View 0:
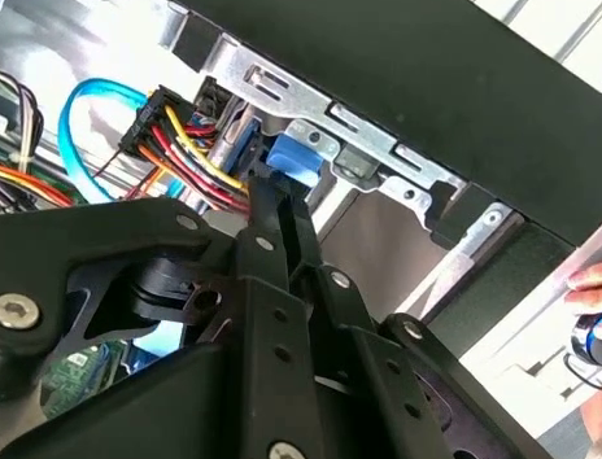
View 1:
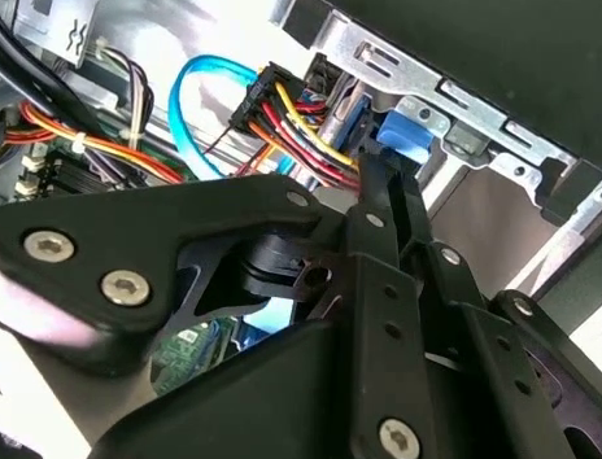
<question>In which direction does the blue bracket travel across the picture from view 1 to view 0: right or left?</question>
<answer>left</answer>
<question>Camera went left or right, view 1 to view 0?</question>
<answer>right</answer>
